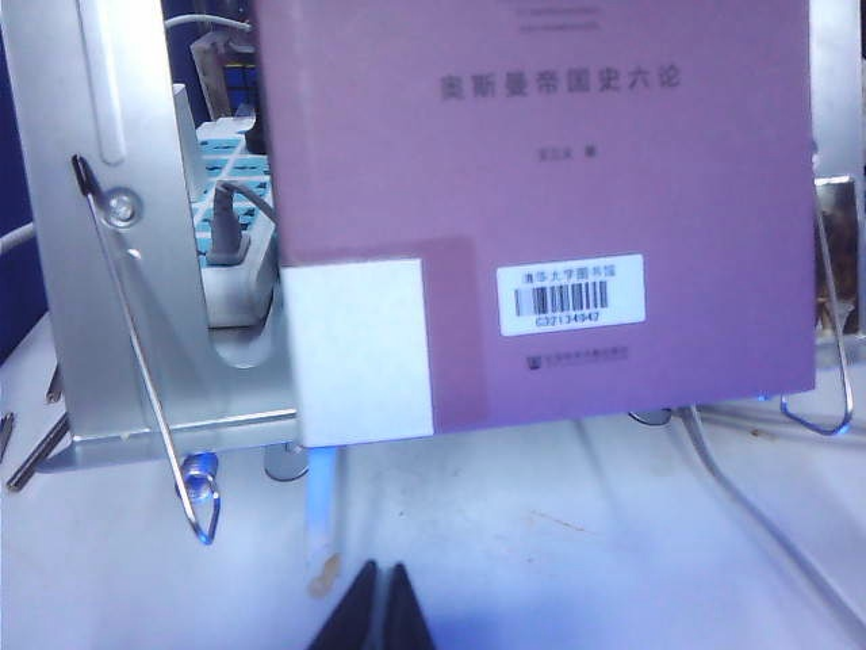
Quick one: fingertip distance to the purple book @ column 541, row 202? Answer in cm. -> Approximately 9.9 centimetres.
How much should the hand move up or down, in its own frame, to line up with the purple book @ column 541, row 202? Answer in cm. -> 3.1 centimetres up.
